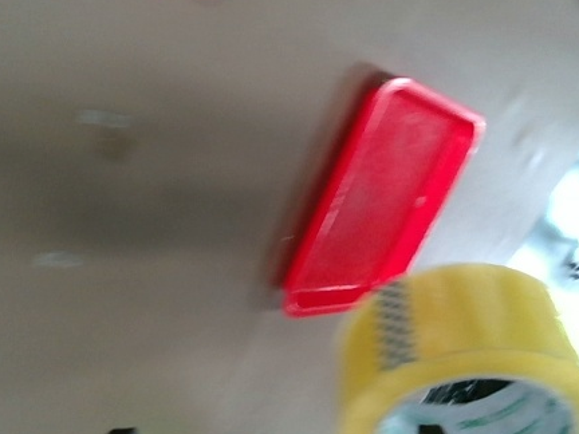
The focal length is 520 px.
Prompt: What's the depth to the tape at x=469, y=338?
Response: 183 mm.

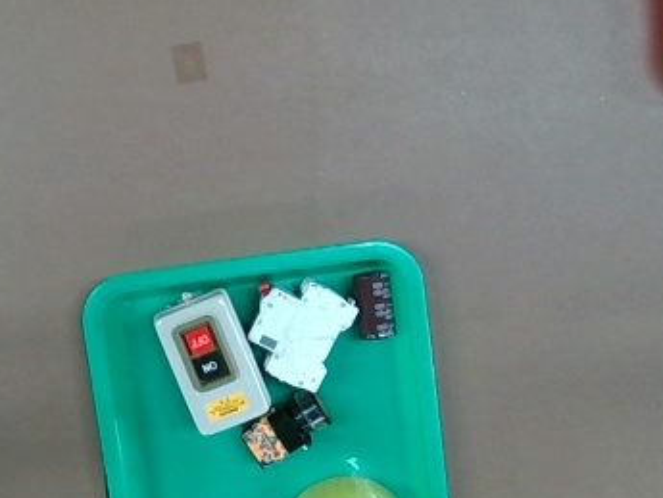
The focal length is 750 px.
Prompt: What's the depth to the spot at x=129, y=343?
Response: 577 mm.

